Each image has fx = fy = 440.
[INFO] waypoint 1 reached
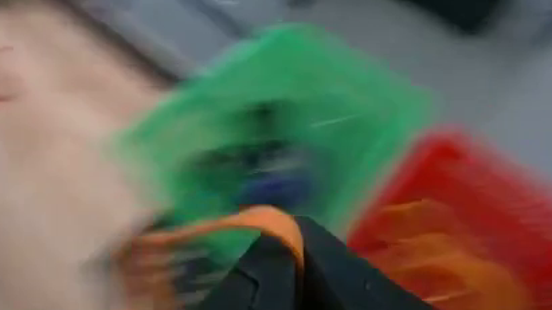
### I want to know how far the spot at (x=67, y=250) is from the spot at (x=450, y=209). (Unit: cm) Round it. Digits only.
31

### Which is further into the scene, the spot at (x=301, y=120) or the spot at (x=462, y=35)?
spot at (x=462, y=35)

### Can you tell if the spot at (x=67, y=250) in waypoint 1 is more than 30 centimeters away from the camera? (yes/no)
Yes

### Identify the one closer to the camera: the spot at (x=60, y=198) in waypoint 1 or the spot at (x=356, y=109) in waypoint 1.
spot at (x=356, y=109) in waypoint 1

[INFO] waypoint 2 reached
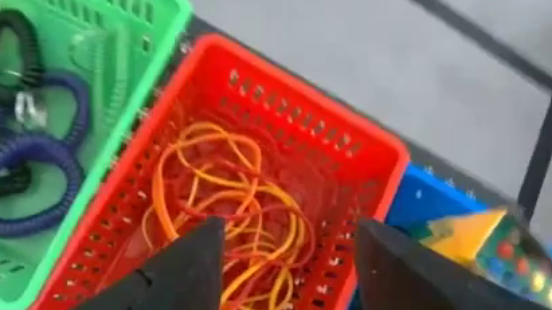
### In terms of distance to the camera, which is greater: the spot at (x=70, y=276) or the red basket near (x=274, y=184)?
red basket near (x=274, y=184)

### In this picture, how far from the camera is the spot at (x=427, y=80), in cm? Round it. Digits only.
143

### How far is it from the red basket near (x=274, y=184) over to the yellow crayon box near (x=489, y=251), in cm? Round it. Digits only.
11

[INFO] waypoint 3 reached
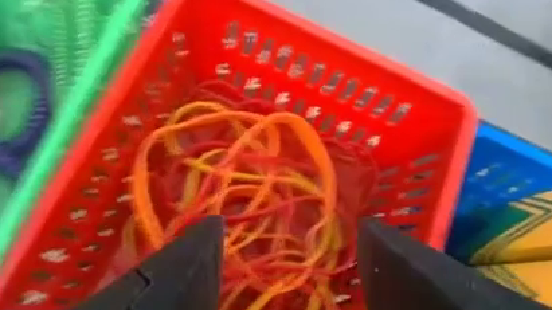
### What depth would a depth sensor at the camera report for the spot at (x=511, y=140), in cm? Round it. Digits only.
15

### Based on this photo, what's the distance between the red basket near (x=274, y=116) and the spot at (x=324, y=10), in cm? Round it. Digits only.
125

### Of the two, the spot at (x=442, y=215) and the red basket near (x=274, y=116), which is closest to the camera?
spot at (x=442, y=215)

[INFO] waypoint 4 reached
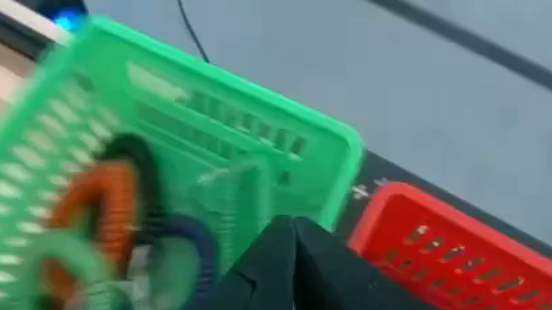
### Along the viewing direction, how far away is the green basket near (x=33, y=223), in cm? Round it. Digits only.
16

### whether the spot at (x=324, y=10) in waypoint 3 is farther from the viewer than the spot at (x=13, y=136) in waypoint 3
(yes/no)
Yes

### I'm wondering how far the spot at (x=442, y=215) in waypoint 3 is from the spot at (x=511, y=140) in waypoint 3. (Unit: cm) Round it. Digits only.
4

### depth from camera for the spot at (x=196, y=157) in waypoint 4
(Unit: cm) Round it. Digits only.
19

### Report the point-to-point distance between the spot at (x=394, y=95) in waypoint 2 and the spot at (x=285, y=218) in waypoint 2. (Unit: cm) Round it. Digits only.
122

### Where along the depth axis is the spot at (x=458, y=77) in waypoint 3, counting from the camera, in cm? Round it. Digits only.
137

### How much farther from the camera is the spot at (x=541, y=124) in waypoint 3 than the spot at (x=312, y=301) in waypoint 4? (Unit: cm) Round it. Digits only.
131

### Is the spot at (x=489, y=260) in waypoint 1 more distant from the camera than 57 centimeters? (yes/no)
No

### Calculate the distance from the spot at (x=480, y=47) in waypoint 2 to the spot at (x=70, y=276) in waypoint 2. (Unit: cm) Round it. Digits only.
161

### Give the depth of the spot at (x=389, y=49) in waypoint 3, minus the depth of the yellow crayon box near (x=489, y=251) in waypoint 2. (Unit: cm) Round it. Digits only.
118

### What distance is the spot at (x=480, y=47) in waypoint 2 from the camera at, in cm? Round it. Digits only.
152

